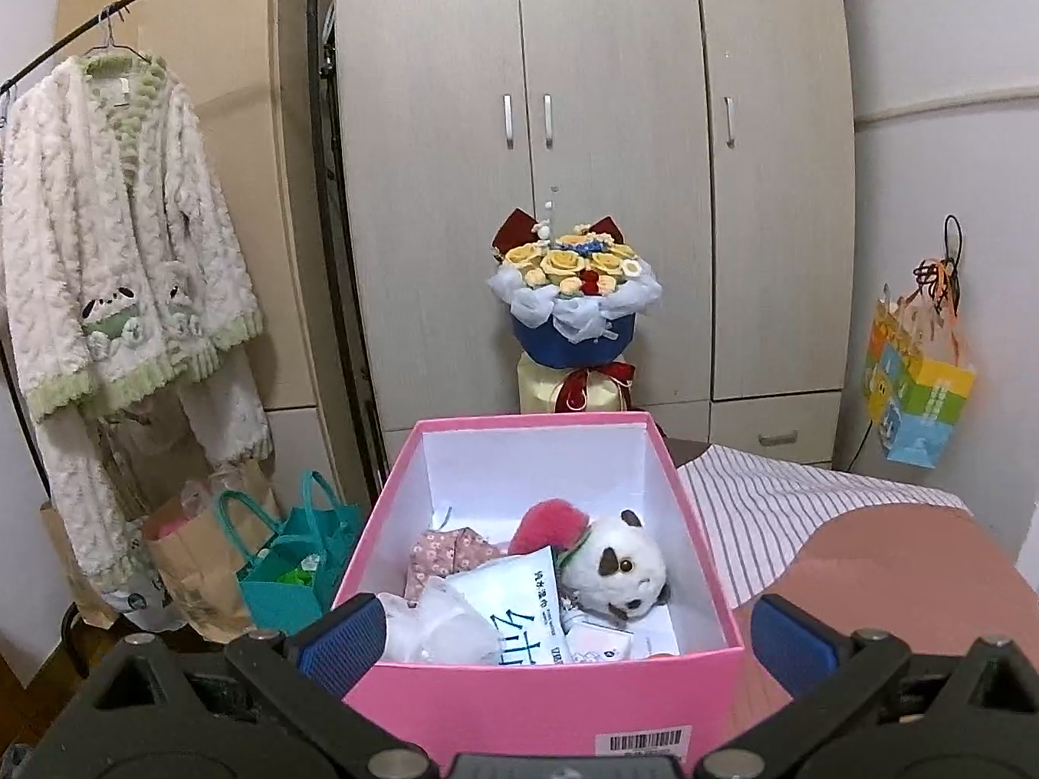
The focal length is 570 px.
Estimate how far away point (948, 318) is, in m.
0.78
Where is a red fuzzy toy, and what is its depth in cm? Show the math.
Pixel: (554, 523)
Endpoints: (517, 528), (589, 523)
Apparent size = sqrt((589 - 517)**2 + (528 - 523)**2) = 72 px
Actual size ~ 5.0 cm
Depth = focal length * actual size / apparent size = 570 * 5.0 / 72 = 39.6 cm
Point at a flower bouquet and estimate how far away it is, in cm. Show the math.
Pixel: (575, 291)
Endpoints: (489, 285), (657, 299)
Apparent size = sqrt((657 - 489)**2 + (299 - 285)**2) = 169 px
Actual size ~ 25.7 cm
Depth = focal length * actual size / apparent size = 570 * 25.7 / 169 = 86.7 cm
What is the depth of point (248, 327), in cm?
98.7
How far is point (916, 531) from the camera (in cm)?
48.8
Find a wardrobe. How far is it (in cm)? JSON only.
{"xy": [694, 118], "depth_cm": 92.8}
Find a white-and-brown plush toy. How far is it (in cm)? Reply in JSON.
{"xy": [613, 572], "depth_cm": 37.6}
